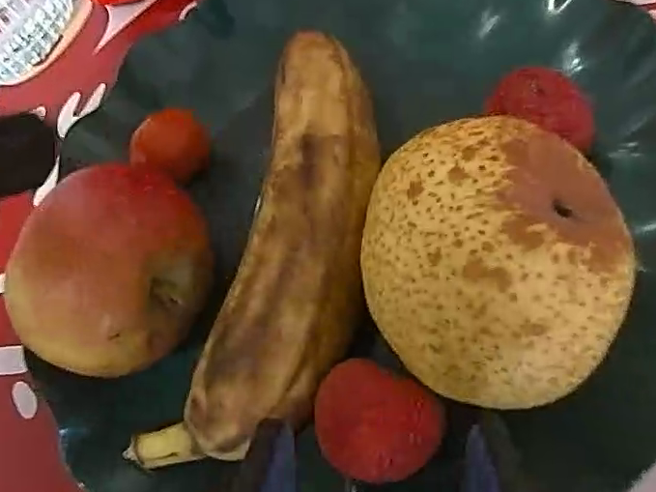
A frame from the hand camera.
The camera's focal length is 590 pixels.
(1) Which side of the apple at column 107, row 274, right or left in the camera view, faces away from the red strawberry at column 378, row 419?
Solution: left
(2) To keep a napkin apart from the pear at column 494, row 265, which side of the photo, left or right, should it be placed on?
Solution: left
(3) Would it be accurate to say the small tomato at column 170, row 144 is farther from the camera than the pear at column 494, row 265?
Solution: yes
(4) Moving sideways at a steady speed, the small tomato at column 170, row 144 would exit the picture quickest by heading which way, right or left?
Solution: left
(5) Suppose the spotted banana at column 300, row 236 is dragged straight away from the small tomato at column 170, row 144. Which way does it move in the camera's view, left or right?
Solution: right
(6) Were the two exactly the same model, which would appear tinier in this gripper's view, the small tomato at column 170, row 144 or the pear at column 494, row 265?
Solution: the small tomato
